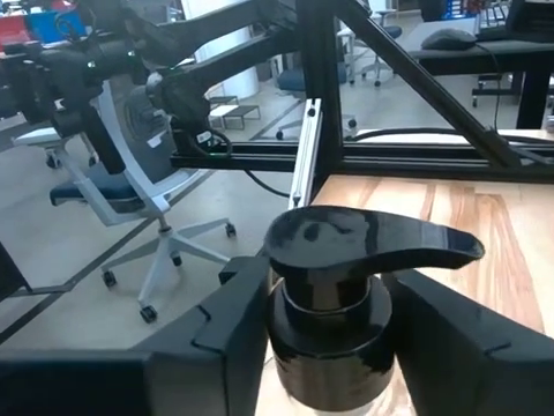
How far away does the black collar at (293, 326) sit from the point where this was shot? (in cm) A rough figure will do. Answer: About 8 centimetres from the camera.
How far away does the spot at (294, 286) sit from the point where this was shot? (in cm) A rough figure will do. Answer: About 8 centimetres from the camera.
How far away does the spot at (212, 175) sit from the point where this was shot? (in cm) A rough figure will do. Answer: About 237 centimetres from the camera.
How far away does the spot at (349, 391) sit from the point where this was shot? (in cm) A rough figure will do. Answer: About 8 centimetres from the camera.
How far away does the spot at (229, 119) sit from the point where this was shot? (in cm) A rough figure will do. Answer: About 314 centimetres from the camera.
How far away does the spot at (136, 230) sit from the point where this was shot? (in cm) A rough figure will do. Answer: About 193 centimetres from the camera.
